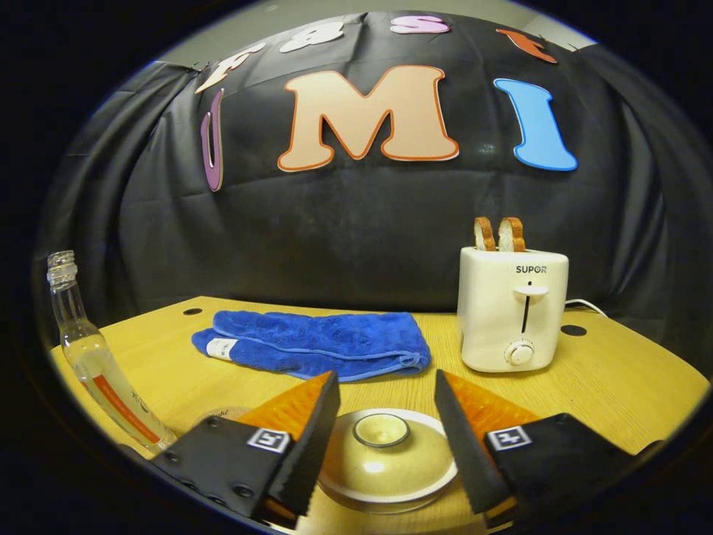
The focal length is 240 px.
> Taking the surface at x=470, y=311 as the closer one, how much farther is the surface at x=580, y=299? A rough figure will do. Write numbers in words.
Eleven centimetres.
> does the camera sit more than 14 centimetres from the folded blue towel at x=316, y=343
Yes.
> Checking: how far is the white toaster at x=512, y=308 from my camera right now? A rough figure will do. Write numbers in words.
Twenty-one centimetres.
